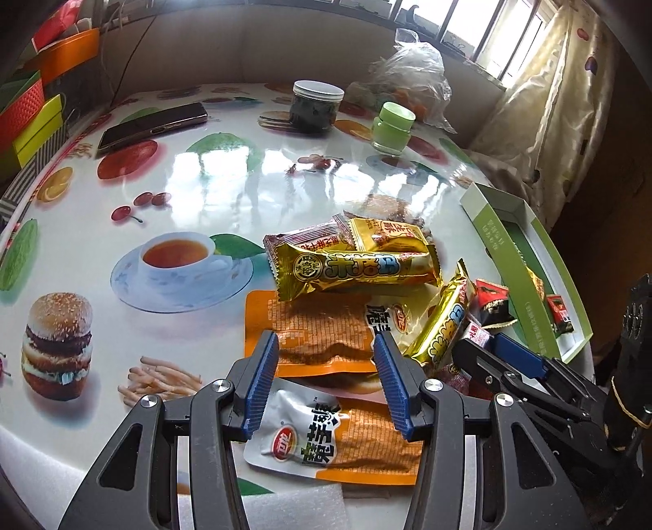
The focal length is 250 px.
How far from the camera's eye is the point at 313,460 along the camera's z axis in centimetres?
10.8

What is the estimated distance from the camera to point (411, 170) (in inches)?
11.92

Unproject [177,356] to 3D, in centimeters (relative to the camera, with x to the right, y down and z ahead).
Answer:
(-8.6, 4.8, 12.4)

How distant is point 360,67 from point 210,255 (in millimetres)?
561

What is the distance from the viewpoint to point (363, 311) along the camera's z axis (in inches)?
6.41

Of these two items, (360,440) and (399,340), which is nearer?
(360,440)

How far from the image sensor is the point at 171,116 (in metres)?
0.249

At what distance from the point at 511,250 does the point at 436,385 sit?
0.739 ft

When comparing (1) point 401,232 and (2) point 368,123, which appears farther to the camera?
(2) point 368,123

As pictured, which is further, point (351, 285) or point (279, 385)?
point (351, 285)

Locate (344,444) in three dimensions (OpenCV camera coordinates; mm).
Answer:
(11, 92, 112)

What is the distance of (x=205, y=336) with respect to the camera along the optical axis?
0.135 m

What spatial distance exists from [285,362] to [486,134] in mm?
833

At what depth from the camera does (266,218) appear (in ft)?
0.640

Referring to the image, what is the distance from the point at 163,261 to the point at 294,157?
0.578 feet

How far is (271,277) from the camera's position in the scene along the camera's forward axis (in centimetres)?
16.7

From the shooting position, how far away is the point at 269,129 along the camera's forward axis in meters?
0.282

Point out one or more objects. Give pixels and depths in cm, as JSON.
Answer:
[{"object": "red-and-black packet", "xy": [493, 306], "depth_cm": 17.5}, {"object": "long gold snack bar", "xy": [359, 269], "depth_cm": 15.8}, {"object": "phone", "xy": [155, 126], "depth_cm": 22.9}]
